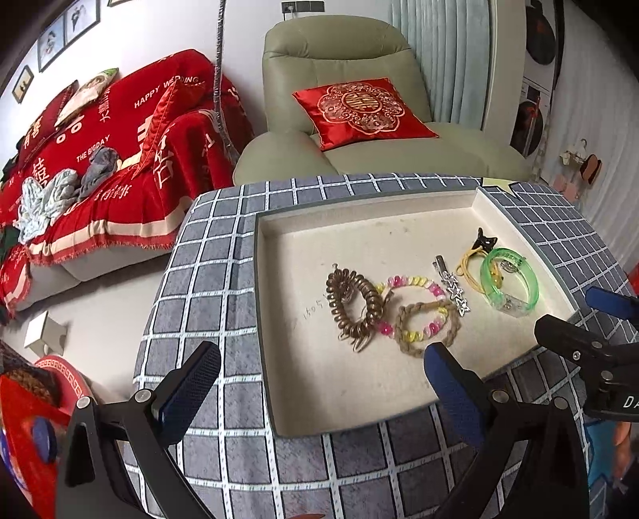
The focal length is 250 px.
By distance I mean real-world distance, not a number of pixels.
Measured point to point, the spot at pixel [447, 388] and the spot at pixel [304, 125] are 40.7 inches apart.
Measured point to point, the spot at pixel [341, 350] and the spot at pixel [374, 353] are 1.0 inches apart.
Measured point to point, the spot at pixel [112, 313] and the spot at pixel [234, 288] are 45.6 inches apart.
Of the spot at pixel [304, 125] and the spot at pixel [194, 359], nearest the camera position is the spot at pixel [194, 359].
From the lens, the spot at pixel [374, 353] is about 6.9 inches away.
The depth at the spot at pixel [112, 313] is 34.4 inches.
Seen from the camera, the spot at pixel [341, 350] lies at a depth of 7.1 inches.
Comparing the spot at pixel [234, 288] and the spot at pixel [447, 388], the smaller distance from the camera belongs to the spot at pixel [447, 388].
